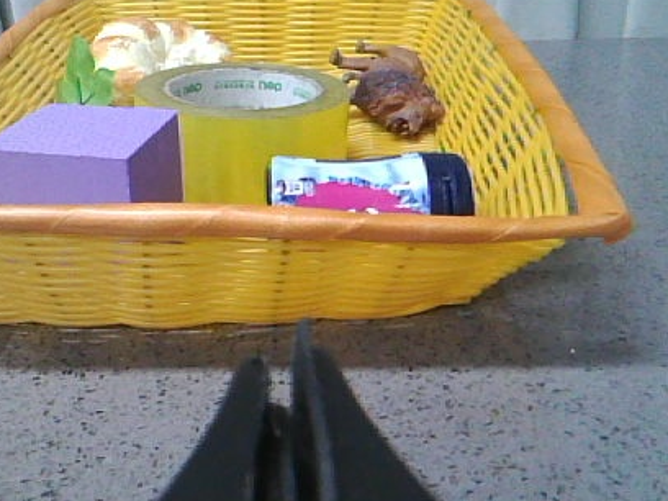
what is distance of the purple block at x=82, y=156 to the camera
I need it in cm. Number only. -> 28.4
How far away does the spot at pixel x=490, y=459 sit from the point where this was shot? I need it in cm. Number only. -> 24.9
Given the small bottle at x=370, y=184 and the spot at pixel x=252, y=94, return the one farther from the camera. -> spot at pixel x=252, y=94
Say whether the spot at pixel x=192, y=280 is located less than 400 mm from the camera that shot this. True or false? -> True.
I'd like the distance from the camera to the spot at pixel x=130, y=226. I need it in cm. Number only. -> 24.7
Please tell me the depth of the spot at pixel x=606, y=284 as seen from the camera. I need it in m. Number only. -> 0.343
